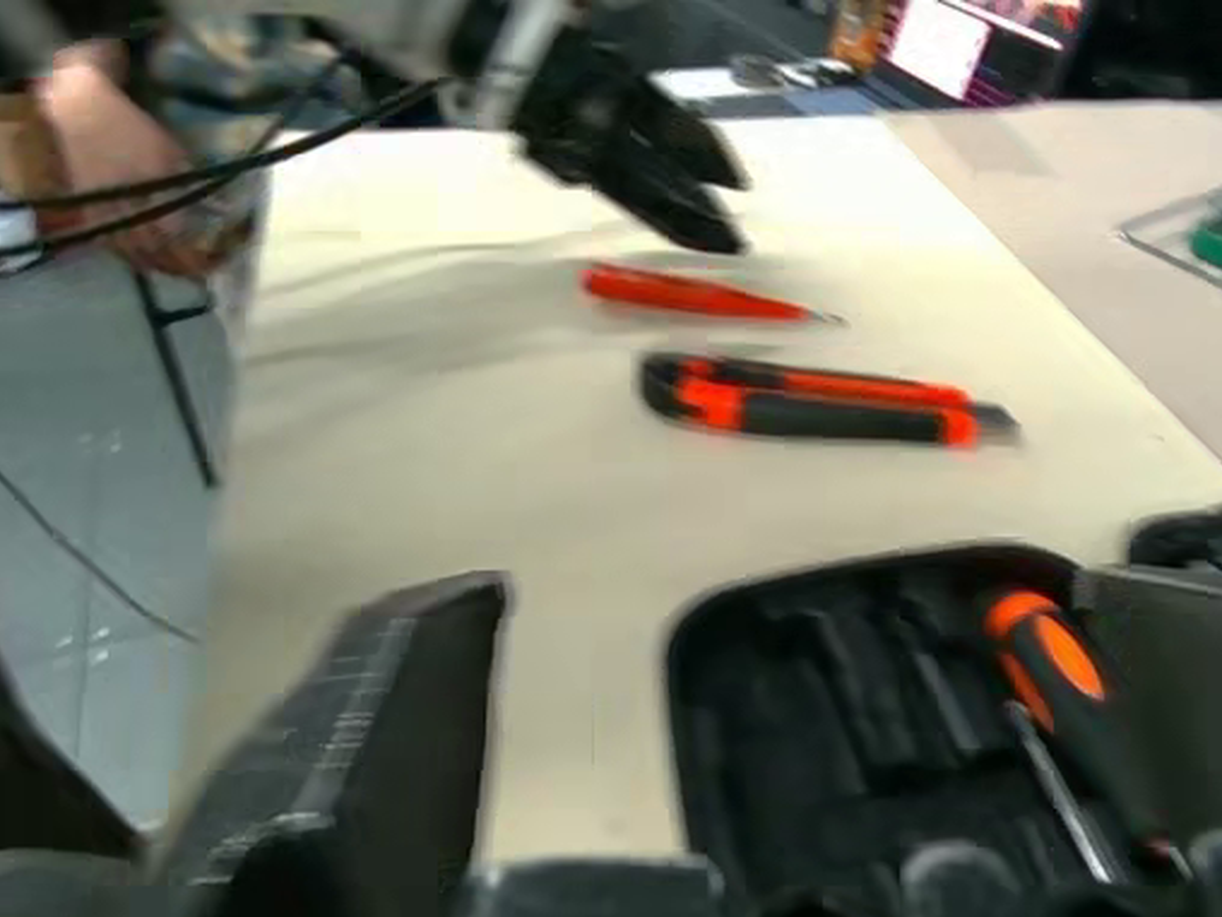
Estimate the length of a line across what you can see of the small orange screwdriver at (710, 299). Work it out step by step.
Actual span: about 12.5 cm
Endpoints: (582, 278), (841, 321)
Apparent span = sqrt((841 - 582)^2 + (321 - 278)^2) = 263 px
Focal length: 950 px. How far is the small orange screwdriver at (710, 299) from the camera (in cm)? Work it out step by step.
Distance from the camera = focal length * actual span / apparent span = 950 * 12.5 / 263 = 45.2 cm
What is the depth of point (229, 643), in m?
0.290
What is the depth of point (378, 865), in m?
0.066
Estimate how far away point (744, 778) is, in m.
0.250
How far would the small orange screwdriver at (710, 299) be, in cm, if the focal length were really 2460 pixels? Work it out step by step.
Distance from the camera = focal length * actual span / apparent span = 2460 * 12.5 / 263 = 116.9 cm
